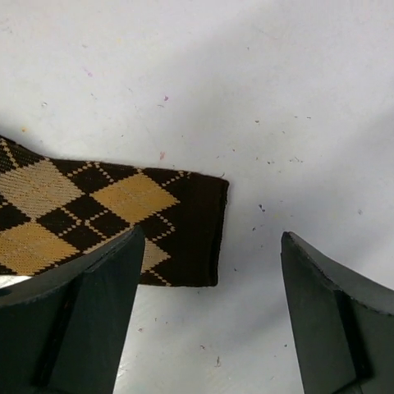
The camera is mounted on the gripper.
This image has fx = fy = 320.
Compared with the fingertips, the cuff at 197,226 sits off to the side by 0.5 in to the left.
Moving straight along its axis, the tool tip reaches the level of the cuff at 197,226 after 1.6 in.
